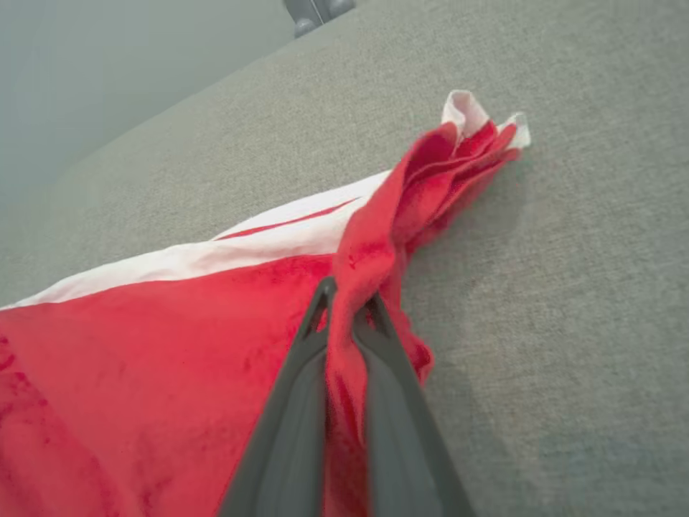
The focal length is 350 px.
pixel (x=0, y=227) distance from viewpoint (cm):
39
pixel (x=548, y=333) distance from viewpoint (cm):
12
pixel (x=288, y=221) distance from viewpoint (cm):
18
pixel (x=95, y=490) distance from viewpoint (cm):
14
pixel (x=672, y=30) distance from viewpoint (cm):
15
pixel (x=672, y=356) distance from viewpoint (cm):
11
